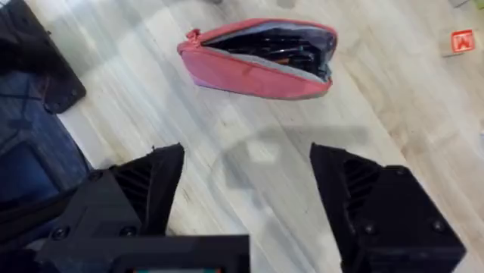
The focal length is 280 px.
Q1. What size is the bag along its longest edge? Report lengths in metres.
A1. 0.219

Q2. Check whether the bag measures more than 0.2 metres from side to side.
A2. No.

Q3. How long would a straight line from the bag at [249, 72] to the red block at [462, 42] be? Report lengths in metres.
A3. 0.310

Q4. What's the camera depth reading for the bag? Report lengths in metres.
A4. 0.381

